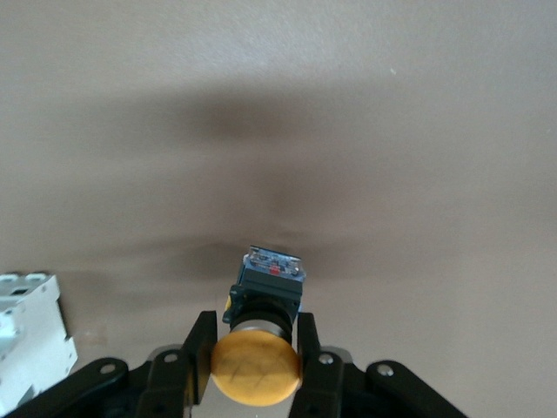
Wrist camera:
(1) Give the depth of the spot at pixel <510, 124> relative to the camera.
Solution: 0.202 m
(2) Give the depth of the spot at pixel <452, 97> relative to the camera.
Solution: 0.194 m
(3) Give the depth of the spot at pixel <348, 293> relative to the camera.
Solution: 0.237 m
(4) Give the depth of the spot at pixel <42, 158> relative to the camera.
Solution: 0.192 m
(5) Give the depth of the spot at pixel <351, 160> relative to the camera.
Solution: 0.203 m
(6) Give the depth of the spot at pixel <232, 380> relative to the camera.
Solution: 0.135 m
